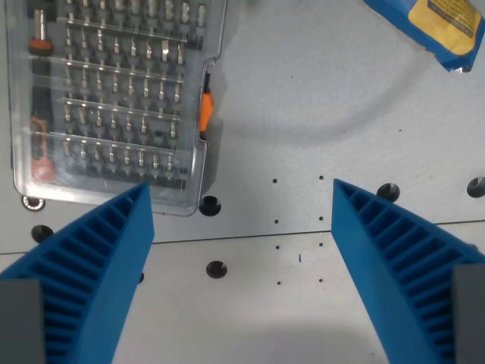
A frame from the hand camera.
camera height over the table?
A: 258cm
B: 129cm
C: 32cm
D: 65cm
C
